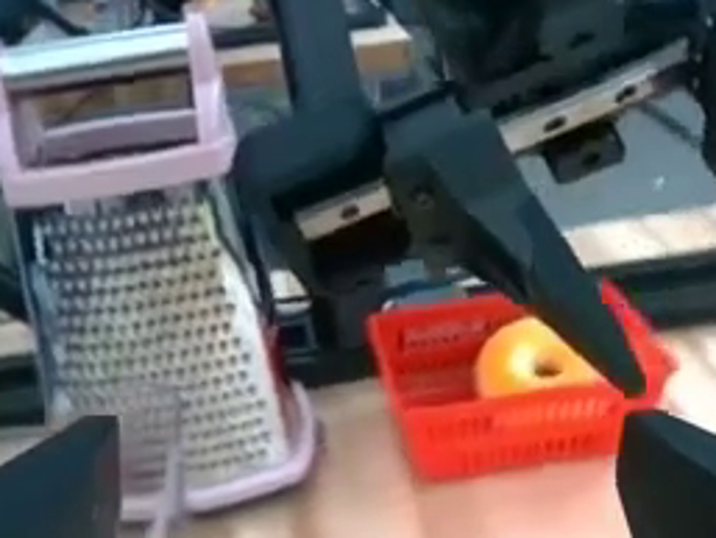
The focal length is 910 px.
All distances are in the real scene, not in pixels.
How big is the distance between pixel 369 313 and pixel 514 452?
0.482ft

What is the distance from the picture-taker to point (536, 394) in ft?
1.62

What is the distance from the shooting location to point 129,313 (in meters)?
0.46

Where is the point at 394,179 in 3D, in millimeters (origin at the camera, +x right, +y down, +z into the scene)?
(8, -22, 225)

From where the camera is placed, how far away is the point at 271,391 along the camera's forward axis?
1.604ft

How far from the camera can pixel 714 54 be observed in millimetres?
230

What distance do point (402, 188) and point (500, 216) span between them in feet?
0.08

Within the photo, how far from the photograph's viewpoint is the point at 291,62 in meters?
0.54

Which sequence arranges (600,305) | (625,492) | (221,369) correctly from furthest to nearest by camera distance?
(221,369) > (600,305) > (625,492)

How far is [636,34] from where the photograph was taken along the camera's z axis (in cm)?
23.9

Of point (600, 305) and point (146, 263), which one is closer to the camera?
point (600, 305)

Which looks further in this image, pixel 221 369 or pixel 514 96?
pixel 221 369

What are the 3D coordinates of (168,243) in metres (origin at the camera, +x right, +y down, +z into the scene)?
(-0.096, -0.012, 0.454)

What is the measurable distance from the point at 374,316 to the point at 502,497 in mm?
155

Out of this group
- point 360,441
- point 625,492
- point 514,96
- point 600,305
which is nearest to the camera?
point 625,492

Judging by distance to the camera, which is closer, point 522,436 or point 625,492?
point 625,492

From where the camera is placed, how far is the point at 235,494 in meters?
0.48

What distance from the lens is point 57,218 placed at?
445 mm

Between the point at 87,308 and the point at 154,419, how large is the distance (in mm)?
70

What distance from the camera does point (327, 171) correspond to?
232mm

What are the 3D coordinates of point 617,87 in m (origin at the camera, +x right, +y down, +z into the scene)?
(0.067, -0.047, 0.244)

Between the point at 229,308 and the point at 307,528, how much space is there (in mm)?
125

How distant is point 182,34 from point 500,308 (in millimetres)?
267
